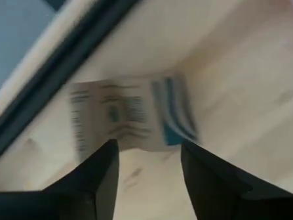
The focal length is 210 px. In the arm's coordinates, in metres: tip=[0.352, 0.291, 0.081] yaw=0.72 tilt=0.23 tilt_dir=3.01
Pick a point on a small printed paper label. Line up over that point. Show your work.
Small printed paper label: pixel (129, 119)
Spot straight below the gripper: (158, 129)
Gap right in the image ≈ -0.023 m
Gap up in the image ≈ 0.006 m
Image right, in the arm's axes = (cos(yaw), sin(yaw)) = (cos(0.72), sin(0.72)) = (0.752, 0.659)
Image up, in the arm's axes = (-sin(yaw), cos(yaw)) = (-0.659, 0.752)
Move = gap right × image right + gap up × image up = -0.023 × (0.752, 0.659) + 0.006 × (-0.659, 0.752) = (-0.021, -0.011) m
Goal = tip + move = (0.352, 0.291) + (-0.021, -0.011) = (0.331, 0.280) m
Length of the move = √((-0.021)² + (-0.011)²) = 0.024 m
Lined up to begin with (within 0.02 m)? 0.024 ≥ 0.02, so no
